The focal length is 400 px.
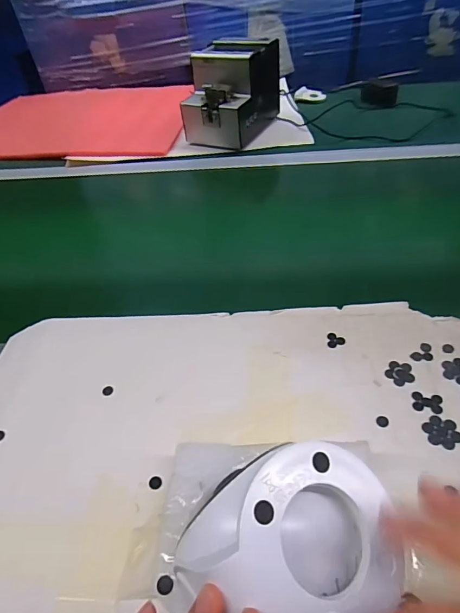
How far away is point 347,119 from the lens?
2.928 ft

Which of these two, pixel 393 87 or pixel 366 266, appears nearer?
pixel 393 87

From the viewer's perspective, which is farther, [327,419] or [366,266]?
[366,266]

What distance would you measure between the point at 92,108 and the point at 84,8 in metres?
0.219

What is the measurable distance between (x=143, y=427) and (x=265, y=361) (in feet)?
0.433

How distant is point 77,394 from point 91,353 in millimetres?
45

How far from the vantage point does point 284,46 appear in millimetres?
1008

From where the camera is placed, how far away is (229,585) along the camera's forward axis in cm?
17.2

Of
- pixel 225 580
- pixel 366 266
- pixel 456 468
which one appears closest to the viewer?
pixel 225 580

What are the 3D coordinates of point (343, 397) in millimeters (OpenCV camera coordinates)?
(104, 83, 369)

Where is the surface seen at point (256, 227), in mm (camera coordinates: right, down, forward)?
(95, -285, 1454)

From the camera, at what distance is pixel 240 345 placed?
41.4 cm

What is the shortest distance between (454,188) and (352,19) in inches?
21.99

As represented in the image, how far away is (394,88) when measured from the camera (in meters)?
0.865

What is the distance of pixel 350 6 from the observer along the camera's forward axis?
3.103 feet

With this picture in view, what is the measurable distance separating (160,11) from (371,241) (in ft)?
3.060

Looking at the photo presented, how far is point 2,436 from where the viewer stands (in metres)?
0.369

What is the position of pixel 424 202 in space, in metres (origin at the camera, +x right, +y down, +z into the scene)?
(0.616, -0.329, 1.276)

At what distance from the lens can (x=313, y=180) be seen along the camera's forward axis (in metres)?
1.357

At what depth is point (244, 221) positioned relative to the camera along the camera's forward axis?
1439 millimetres

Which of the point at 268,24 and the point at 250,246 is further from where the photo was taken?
the point at 250,246

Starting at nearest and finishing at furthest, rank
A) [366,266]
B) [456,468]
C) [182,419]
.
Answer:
1. [456,468]
2. [182,419]
3. [366,266]

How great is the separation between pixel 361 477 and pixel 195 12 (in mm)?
1127
